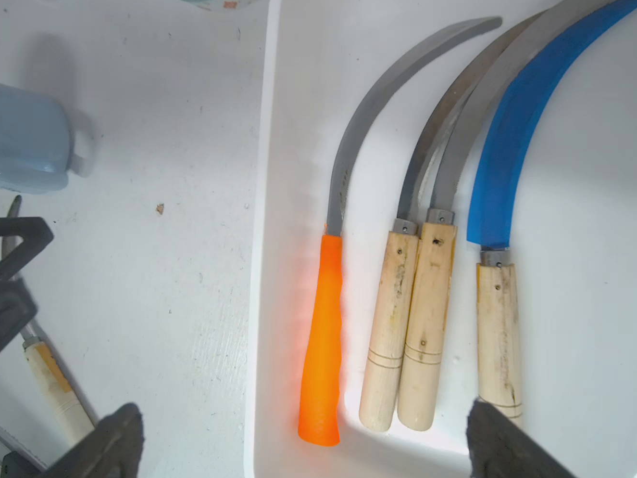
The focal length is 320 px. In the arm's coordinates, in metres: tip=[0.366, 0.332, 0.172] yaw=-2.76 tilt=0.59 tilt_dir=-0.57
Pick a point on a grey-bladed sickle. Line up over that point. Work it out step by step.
Grey-bladed sickle: pixel (454, 34)
Spot straight below the gripper: (362, 308)
Offset right in the picture: about 0.058 m
Offset up in the picture: about 0.173 m
Picture right, in the arm's axes = (cos(yaw), sin(yaw)) = (cos(-2.76), sin(-2.76)) = (-0.928, -0.372)
Picture up, in the arm's axes = (-sin(yaw), cos(yaw)) = (0.372, -0.928)
Move = offset right * picture right + offset up * picture up = 0.058 * (-0.928, -0.372) + 0.173 * (0.372, -0.928) = (0.011, -0.182) m
New position = tip + move = (0.366, 0.332) + (0.011, -0.182) = (0.377, 0.150) m
Distance to move = sqrt(0.011^2 + (-0.182)^2) = 0.182 m
Lined up before moving (within 0.02 m)? 0.182 >= 0.02, so no
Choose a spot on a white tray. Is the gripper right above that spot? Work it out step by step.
White tray: pixel (618, 241)
Spot straight below the gripper: (362, 308)
Offset right in the picture: about 0.144 m
Offset up in the picture: about 0.049 m
Picture right, in the arm's axes = (cos(yaw), sin(yaw)) = (cos(-2.76), sin(-2.76)) = (-0.928, -0.372)
Picture up, in the arm's axes = (-sin(yaw), cos(yaw)) = (0.372, -0.928)
Move = offset right * picture right + offset up * picture up = 0.144 * (-0.928, -0.372) + 0.049 * (0.372, -0.928) = (-0.115, -0.099) m
New position = tip + move = (0.366, 0.332) + (-0.115, -0.099) = (0.251, 0.233) m
Distance to move = sqrt((-0.115)^2 + (-0.099)^2) = 0.152 m
Lined up (within 0.02 m)? 0.152 >= 0.02, so no
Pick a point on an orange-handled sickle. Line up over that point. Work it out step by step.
Orange-handled sickle: pixel (323, 353)
Spot straight below the gripper: (362, 308)
Offset right in the picture: about -0.027 m
Offset up in the picture: about -0.032 m
Picture right, in the arm's axes = (cos(yaw), sin(yaw)) = (cos(-2.76), sin(-2.76)) = (-0.928, -0.372)
Picture up, in the arm's axes = (-sin(yaw), cos(yaw)) = (0.372, -0.928)
Move = offset right * picture right + offset up * picture up = -0.027 * (-0.928, -0.372) + (-0.032) * (0.372, -0.928) = (0.013, 0.040) m
New position = tip + move = (0.366, 0.332) + (0.013, 0.040) = (0.379, 0.372) m
Distance to move = sqrt(0.013^2 + 0.040^2) = 0.042 m
Lined up before moving (within 0.02 m)? 0.042 >= 0.02, so no
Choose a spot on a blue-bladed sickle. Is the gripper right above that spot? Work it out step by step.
Blue-bladed sickle: pixel (518, 112)
Spot straight below the gripper: (362, 308)
Offset right in the picture: about 0.092 m
Offset up in the picture: about 0.119 m
Picture right, in the arm's axes = (cos(yaw), sin(yaw)) = (cos(-2.76), sin(-2.76)) = (-0.928, -0.372)
Picture up, in the arm's axes = (-sin(yaw), cos(yaw)) = (0.372, -0.928)
Move = offset right * picture right + offset up * picture up = 0.092 * (-0.928, -0.372) + 0.119 * (0.372, -0.928) = (-0.041, -0.145) m
New position = tip + move = (0.366, 0.332) + (-0.041, -0.145) = (0.325, 0.187) m
Distance to move = sqrt((-0.041)^2 + (-0.145)^2) = 0.151 m
Lined up (within 0.02 m)? 0.151 >= 0.02, so no
